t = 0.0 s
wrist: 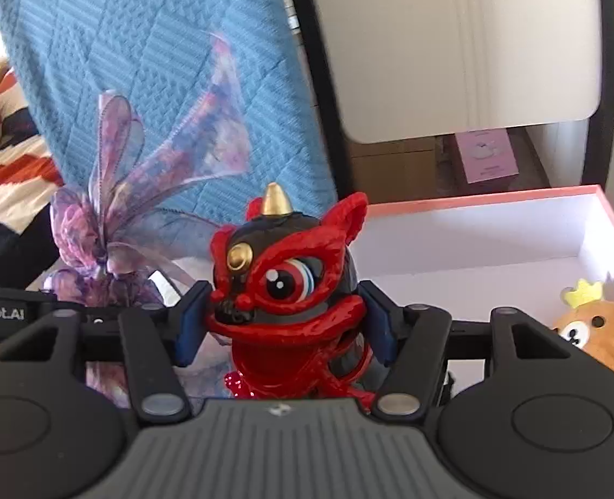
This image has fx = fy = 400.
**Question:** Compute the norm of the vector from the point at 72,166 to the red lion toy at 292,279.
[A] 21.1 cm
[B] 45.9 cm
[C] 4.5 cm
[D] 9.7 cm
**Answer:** B

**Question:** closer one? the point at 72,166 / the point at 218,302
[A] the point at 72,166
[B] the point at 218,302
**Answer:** B

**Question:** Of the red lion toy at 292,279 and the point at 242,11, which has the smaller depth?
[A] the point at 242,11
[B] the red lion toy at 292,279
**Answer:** B

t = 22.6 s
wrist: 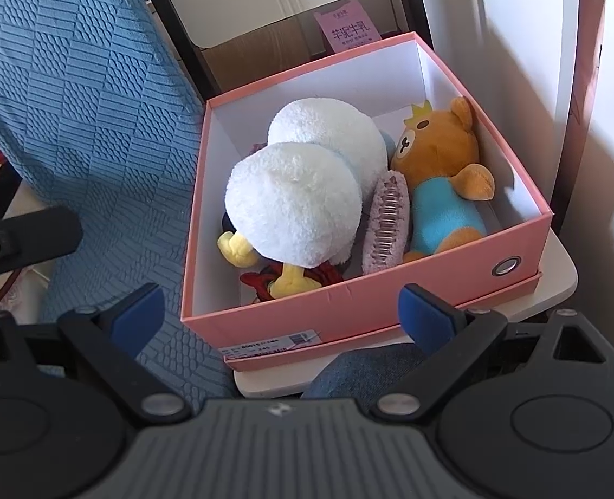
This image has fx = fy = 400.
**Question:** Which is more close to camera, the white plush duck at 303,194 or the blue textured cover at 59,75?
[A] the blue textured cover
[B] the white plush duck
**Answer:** B

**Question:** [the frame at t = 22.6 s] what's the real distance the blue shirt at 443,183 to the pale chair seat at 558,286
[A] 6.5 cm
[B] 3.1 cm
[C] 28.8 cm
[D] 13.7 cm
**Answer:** D

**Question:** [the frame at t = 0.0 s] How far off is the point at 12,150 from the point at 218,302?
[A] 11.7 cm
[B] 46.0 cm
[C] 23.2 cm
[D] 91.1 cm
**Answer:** D

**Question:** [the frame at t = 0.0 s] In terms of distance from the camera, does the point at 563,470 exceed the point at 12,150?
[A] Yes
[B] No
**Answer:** B

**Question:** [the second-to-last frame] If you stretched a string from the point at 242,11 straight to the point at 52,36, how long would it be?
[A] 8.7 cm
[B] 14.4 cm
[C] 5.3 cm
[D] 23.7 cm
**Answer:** D

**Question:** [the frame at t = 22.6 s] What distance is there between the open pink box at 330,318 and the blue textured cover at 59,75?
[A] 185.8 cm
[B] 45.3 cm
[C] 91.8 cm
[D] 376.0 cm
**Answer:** B

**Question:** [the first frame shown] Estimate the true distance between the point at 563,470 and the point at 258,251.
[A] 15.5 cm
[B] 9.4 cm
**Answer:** B

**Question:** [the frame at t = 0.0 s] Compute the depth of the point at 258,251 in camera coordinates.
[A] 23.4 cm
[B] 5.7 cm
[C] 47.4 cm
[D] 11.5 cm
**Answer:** D

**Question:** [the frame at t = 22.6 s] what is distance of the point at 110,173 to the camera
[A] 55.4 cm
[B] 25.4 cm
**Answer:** A

